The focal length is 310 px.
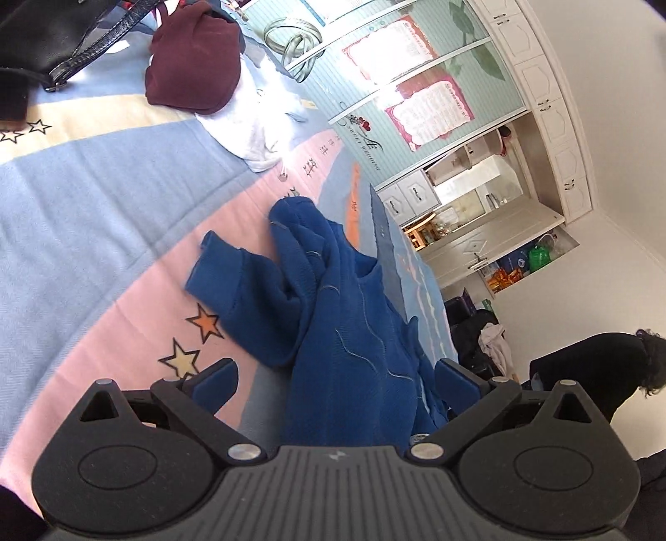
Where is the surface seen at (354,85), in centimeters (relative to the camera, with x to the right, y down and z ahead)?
(13.2, -157.6, 205.8)

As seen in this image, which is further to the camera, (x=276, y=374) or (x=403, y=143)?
(x=403, y=143)

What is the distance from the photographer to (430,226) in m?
5.172

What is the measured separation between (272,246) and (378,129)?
228.7cm

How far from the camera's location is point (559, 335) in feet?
6.486

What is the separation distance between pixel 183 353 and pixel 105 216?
4.53 inches

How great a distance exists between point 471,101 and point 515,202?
159.7cm

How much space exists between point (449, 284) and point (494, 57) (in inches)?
84.99

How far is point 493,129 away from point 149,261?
290.7cm

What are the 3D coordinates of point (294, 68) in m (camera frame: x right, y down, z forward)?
(-0.336, -1.704, 1.966)

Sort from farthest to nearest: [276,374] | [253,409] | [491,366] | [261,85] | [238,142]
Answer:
[491,366] → [261,85] → [238,142] → [276,374] → [253,409]

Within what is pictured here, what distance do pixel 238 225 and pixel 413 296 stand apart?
0.829m

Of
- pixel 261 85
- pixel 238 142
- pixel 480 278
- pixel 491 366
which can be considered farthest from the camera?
pixel 480 278

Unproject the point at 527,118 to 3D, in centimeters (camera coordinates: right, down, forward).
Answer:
(174.4, -155.8, 215.4)

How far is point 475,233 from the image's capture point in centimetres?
322.6

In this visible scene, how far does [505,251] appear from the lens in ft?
8.754

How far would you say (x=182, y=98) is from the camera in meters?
0.289

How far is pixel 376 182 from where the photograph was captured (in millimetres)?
2523

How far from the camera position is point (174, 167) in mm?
269

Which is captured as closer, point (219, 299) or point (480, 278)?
point (219, 299)

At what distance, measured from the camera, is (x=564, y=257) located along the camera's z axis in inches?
94.45

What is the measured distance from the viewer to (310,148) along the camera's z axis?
0.821m
